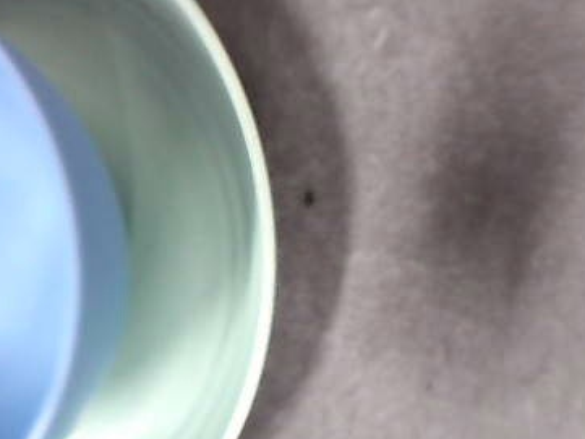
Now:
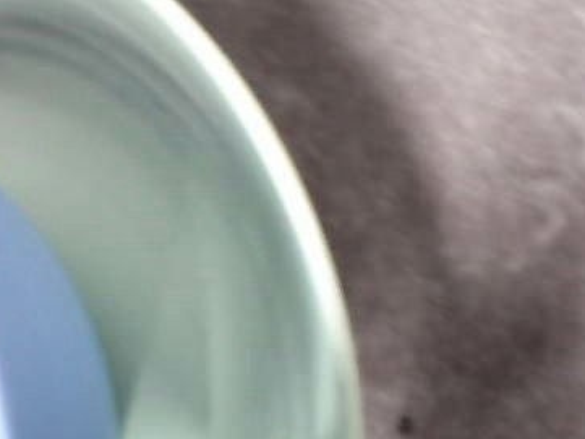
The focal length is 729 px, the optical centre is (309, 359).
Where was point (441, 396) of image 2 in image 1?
[328, 168]
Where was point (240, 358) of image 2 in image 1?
[193, 174]
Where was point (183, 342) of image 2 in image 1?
[152, 172]
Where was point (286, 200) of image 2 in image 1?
[200, 29]
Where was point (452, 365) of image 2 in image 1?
[332, 145]
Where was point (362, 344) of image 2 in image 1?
[272, 145]
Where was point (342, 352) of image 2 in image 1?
[249, 119]
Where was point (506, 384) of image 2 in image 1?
[367, 150]
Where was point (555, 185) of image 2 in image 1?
[377, 11]
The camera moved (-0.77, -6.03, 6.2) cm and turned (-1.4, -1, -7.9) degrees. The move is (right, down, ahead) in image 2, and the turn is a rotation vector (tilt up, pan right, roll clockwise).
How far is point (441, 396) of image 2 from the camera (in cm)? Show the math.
In image 1: (328, 168)
Lens distortion: small
Without the rotation = (328, 168) rotated by (1.4, 1, 7.9) degrees = (368, 154)
Shift in y = 154 − 396 = -242 px
Pixels from centre = 154 − 359 = -205 px
Depth = (focal length × move down − pixels from centre × move ahead) / shift = (729 × (-6.03) − (-205) × 6.2) / (-242) = (-4395.87 − (-1271)) / (-242) = -3124.87 / (-242) = 12.9 cm
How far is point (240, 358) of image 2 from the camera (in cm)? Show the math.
In image 1: (193, 174)
Lens distortion: small
Without the rotation = (193, 174) rotated by (1.4, 1, 7.9) degrees = (233, 142)
Shift in y = 142 − 358 = -216 px
Pixels from centre = 142 − 359 = -217 px
Depth = (focal length × move down − pixels from centre × move ahead) / shift = (729 × (-6.03) − (-217) × 6.2) / (-216) = (-4395.87 − (-1345.4)) / (-216) = -3050.47 / (-216) = 14.1 cm
